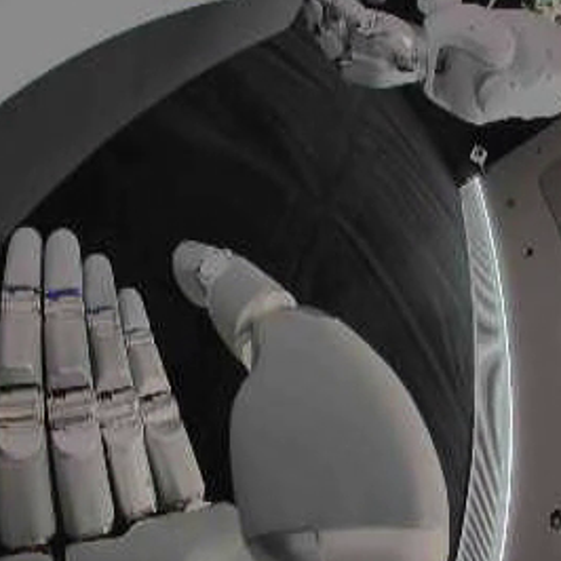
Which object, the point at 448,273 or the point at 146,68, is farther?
the point at 448,273

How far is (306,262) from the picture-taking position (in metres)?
0.944

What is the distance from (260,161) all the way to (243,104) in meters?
0.208

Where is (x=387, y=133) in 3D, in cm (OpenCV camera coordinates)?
(72.0, -77.6, 179.8)

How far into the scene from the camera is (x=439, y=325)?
5.210ft

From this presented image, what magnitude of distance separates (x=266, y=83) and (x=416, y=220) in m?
1.103

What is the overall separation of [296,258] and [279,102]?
1.916 feet

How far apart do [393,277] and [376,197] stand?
0.335 m

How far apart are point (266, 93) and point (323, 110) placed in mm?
360

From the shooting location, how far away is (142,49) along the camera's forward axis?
9.17 inches

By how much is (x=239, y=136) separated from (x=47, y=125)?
2.709 ft

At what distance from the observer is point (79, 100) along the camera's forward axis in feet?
0.620

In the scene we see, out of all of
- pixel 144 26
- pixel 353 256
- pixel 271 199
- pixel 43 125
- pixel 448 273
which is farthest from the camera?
pixel 448 273

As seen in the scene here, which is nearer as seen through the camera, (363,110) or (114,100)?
(114,100)

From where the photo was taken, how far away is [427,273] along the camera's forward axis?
1620mm

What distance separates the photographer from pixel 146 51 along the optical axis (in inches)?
9.52

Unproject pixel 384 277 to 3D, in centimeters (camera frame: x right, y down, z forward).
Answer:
(47.0, -2.2, 126.8)

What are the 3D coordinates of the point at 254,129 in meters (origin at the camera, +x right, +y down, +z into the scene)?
(-0.079, -0.438, 0.993)

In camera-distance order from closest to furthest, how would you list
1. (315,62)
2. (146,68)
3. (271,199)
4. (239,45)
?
(146,68) → (239,45) → (271,199) → (315,62)

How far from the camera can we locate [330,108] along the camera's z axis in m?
1.394

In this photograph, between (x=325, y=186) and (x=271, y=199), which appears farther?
(x=325, y=186)

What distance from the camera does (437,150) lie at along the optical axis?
2608 millimetres

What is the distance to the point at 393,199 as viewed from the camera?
5.104 ft
